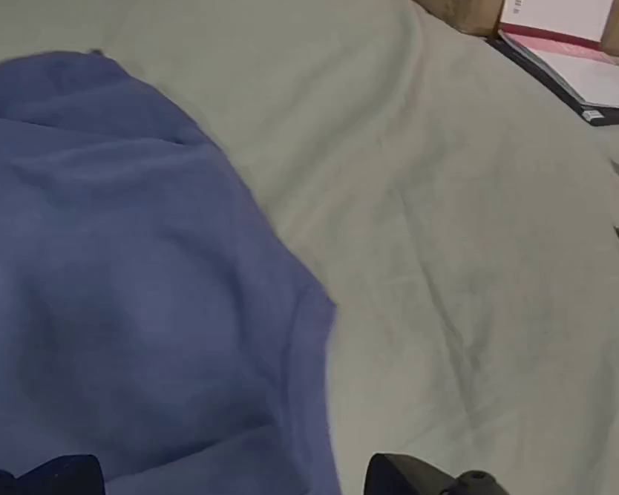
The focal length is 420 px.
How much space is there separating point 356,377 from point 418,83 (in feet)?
0.85

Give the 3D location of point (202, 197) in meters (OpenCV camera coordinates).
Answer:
(-0.060, -0.029, 0.234)

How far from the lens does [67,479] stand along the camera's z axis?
3.09 inches

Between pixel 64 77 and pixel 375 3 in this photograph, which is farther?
pixel 375 3

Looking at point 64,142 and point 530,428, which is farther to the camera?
point 64,142

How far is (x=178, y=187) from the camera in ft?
0.78

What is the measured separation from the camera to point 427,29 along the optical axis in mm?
415

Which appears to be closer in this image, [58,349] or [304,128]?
[58,349]

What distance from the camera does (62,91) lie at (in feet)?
0.87

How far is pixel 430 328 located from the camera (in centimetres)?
20.3

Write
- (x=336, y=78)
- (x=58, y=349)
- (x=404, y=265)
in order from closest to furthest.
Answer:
(x=58, y=349) → (x=404, y=265) → (x=336, y=78)

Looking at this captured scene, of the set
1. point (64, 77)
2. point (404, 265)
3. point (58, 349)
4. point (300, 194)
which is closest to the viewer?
point (58, 349)

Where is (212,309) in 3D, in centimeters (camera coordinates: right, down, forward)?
(-4.6, 2.9, 19.5)

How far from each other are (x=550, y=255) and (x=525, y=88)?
0.696 feet

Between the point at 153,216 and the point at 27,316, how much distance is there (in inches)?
3.49

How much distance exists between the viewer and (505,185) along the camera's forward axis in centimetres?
27.4

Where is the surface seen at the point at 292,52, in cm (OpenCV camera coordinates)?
(-1.0, -17.1, 34.7)

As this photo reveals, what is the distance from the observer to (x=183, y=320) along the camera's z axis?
0.19 meters

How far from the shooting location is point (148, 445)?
154 millimetres

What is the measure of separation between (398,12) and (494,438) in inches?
17.39

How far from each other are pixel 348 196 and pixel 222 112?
112 millimetres

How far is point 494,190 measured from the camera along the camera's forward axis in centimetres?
26.9

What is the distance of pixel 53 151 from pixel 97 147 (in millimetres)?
32
